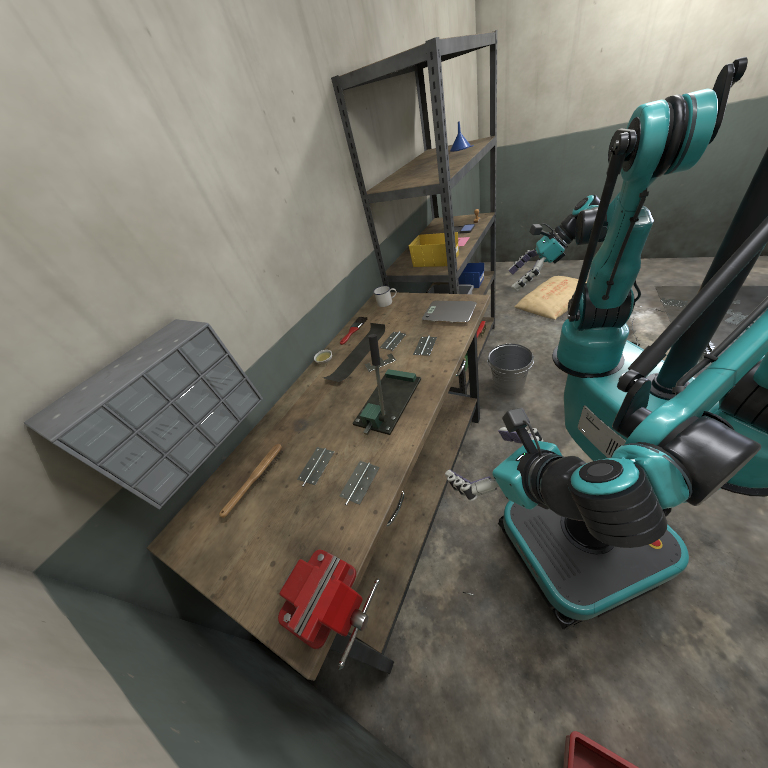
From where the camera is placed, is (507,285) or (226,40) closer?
(226,40)

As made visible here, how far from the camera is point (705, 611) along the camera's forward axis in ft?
3.94

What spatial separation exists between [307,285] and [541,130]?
2.79 meters

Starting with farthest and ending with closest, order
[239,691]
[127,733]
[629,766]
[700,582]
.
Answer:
[700,582]
[629,766]
[239,691]
[127,733]

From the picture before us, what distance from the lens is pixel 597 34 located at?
7.272 ft

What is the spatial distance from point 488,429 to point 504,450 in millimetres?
179

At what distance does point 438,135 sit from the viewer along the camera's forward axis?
48.68 inches

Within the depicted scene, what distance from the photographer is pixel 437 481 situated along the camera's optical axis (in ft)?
5.18

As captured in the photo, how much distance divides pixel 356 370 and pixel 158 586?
0.98 m

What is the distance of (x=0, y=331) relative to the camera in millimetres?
629

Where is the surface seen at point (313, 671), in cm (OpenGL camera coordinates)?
(-14.5, -59.2, -64.2)

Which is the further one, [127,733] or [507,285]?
[507,285]

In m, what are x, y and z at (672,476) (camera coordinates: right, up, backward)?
(0.276, -0.088, -0.298)

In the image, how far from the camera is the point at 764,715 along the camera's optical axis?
3.292 feet

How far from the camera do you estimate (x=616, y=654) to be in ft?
3.85

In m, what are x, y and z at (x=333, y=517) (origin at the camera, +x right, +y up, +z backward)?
(-0.140, -0.371, -0.867)

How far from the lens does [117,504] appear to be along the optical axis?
85.5 cm

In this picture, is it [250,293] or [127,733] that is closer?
[127,733]

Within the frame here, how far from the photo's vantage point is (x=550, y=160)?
9.185 ft

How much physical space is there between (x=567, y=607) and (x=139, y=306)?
1682 millimetres

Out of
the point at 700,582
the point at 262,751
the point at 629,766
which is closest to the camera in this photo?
the point at 262,751

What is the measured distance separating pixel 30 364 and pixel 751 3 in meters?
3.94

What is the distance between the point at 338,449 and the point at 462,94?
2950 millimetres
